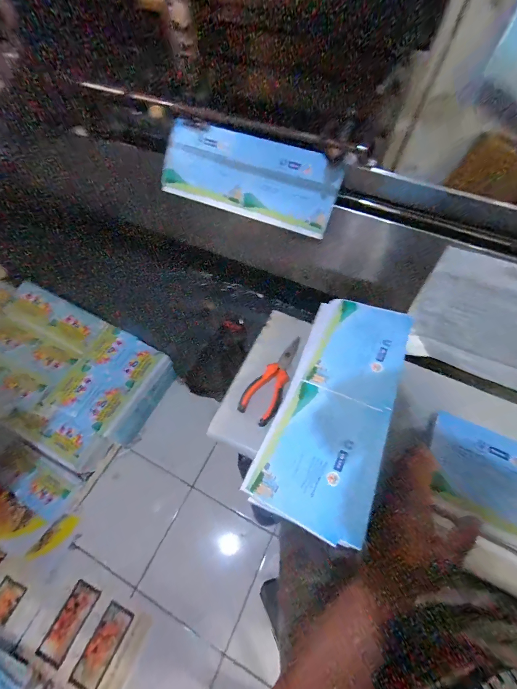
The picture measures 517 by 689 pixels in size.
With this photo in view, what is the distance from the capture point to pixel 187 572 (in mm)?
908

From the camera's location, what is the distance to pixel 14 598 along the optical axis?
87.3 centimetres

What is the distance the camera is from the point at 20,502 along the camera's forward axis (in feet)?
3.136

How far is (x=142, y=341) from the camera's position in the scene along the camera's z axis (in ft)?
3.272

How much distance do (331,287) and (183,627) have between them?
1.053 meters

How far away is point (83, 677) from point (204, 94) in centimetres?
139.8

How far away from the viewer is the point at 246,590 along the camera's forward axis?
88.3cm

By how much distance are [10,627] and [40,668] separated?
13.9 centimetres

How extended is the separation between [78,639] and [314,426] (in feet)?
3.426

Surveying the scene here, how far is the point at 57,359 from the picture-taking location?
37.53 inches

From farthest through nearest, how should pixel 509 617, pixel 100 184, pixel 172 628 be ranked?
1. pixel 172 628
2. pixel 100 184
3. pixel 509 617

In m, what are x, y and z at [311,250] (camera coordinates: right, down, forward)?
(0.103, -0.183, 0.557)

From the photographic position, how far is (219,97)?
1.506ft

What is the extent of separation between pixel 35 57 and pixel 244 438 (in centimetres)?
74.4

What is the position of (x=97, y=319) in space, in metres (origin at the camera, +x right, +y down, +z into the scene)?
(-0.560, -0.087, 0.998)

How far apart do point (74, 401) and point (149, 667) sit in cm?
79.5

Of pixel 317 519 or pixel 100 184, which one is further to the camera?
pixel 100 184

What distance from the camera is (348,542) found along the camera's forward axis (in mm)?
290

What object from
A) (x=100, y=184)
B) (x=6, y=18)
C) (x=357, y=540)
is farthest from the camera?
(x=100, y=184)

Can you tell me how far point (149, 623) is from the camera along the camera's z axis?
0.852 meters

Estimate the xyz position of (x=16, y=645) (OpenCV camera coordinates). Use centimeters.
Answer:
(-67.1, 83.7, 79.7)

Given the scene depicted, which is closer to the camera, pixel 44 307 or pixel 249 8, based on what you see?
pixel 249 8

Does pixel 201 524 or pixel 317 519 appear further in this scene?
pixel 201 524
